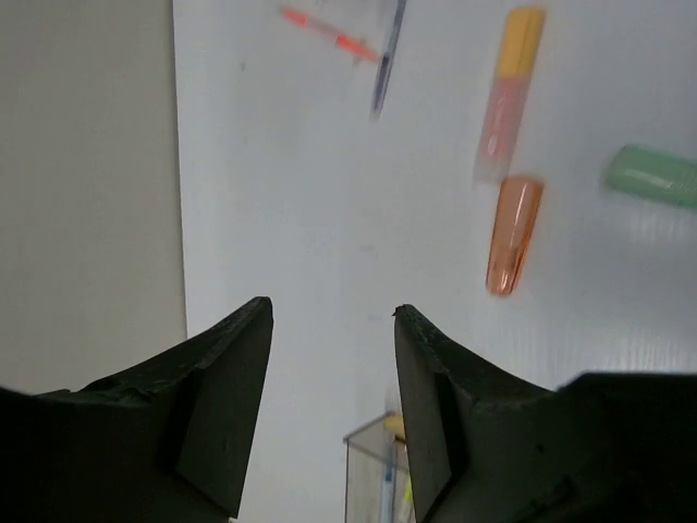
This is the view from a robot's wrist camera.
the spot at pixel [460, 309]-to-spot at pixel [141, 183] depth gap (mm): 210
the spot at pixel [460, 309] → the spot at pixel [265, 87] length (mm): 315
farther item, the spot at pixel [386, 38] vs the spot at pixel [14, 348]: spot at pixel [14, 348]
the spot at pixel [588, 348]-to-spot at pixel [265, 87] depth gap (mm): 181
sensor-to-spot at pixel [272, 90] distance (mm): 455
